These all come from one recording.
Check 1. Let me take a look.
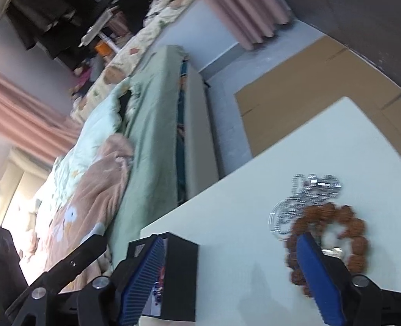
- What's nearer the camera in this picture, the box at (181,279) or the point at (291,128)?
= box at (181,279)
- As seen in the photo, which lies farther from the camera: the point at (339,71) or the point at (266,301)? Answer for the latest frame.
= point at (339,71)
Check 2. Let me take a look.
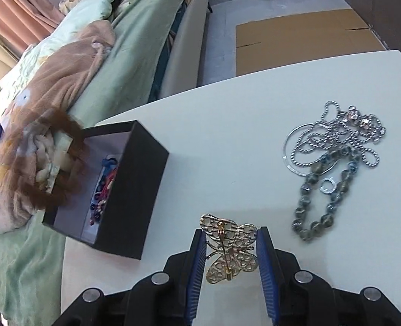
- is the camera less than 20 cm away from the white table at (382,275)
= Yes
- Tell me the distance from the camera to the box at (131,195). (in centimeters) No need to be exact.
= 20
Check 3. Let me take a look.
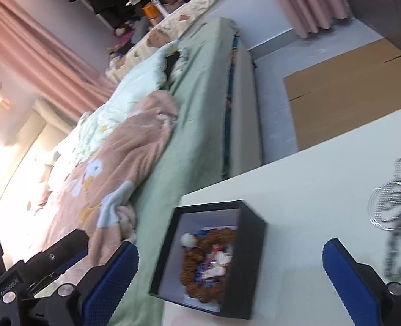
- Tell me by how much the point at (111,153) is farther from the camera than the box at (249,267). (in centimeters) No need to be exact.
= 37
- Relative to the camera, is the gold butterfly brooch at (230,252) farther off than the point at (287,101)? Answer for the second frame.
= No
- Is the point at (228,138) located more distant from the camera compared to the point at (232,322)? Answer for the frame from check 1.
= Yes
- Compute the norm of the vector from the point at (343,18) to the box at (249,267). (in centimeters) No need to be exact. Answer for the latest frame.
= 168
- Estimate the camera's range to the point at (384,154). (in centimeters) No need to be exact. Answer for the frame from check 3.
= 20
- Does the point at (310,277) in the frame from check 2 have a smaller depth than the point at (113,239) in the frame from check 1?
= Yes
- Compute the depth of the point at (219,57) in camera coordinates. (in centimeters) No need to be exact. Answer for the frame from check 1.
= 166
